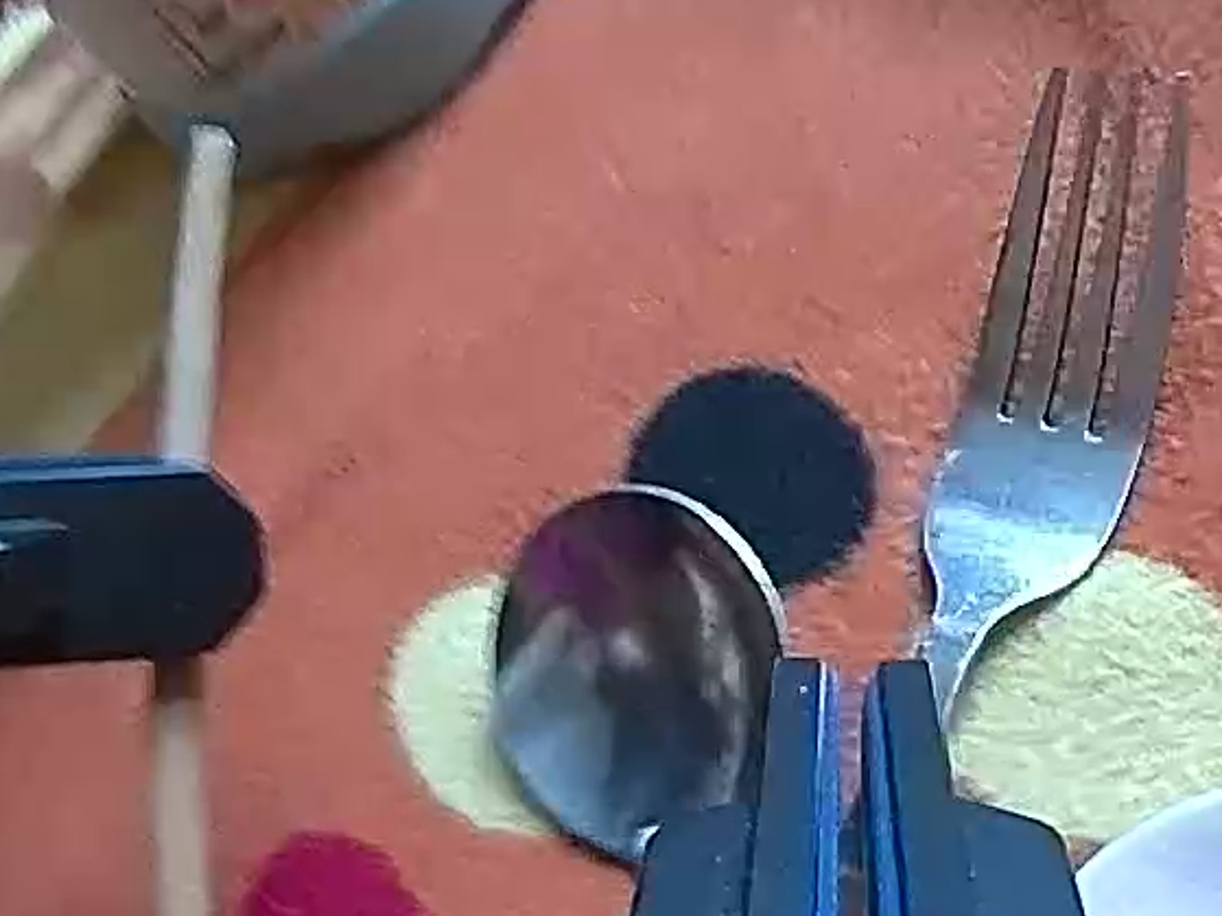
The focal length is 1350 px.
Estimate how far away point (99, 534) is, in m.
0.12
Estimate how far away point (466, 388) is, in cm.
19.1
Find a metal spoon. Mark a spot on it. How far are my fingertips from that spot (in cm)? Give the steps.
Where the fingertips would meet: at (827, 736), depth ~ 12.9 cm
Metal spoon: at (641, 619), depth ~ 15.4 cm
Ahead = object depth - fingertip depth = 15.4 - 12.9 = 2.5 cm
Right of the fingertips ~ -2.1 cm
Down from the fingertips ~ -0.7 cm
Straight-line distance = sqrt(ahead**2 + right**2 + down**2) = sqrt(2.5**2 + (-2.1)**2 + (-0.7)**2) = 3.3 cm
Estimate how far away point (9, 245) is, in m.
0.28
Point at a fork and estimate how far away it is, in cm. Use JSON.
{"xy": [1041, 451], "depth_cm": 15.0}
